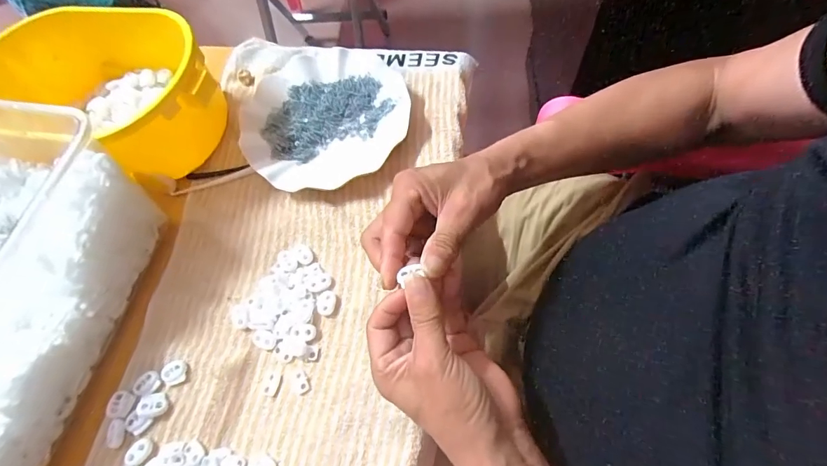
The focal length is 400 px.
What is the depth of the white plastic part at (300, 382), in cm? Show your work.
Edges: (301, 370), (301, 395)
Physical size ≈ 2.1 cm
Size in the image = 395 - 370 = 25 px
Distance = focal length × physical size / size in the image = 400 × 2.1 / 25 = 33.6 cm
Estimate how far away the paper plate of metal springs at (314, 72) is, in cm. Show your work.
Edges: (238, 119), (410, 119)
Physical size ≈ 19.4 cm
Size in the image = 410 - 238 = 172 px
Distance = focal length × physical size / size in the image = 400 × 19.4 / 172 = 45.1 cm
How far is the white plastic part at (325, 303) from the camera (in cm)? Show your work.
Edges: (327, 290), (327, 316)
Physical size ≈ 2.4 cm
Size in the image = 316 - 290 = 26 px
Distance = focal length × physical size / size in the image = 400 × 2.4 / 26 = 36.9 cm
